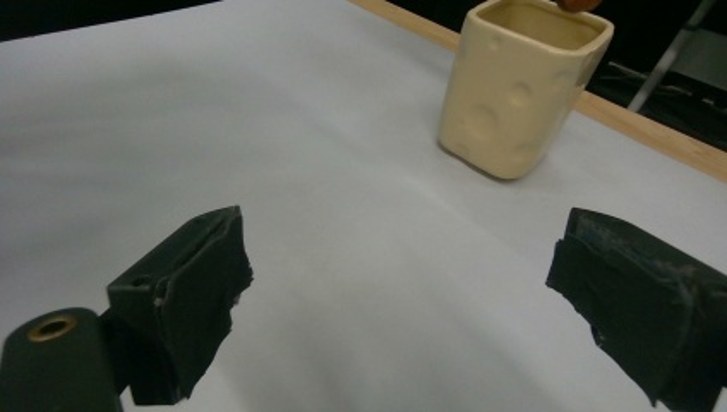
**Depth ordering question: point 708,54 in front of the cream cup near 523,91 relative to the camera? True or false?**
False

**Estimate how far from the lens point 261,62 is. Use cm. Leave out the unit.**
40.6

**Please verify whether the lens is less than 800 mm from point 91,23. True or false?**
True

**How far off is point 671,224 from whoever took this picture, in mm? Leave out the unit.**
282

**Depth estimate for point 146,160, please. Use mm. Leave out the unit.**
290

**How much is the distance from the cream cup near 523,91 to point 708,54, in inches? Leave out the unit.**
59.9

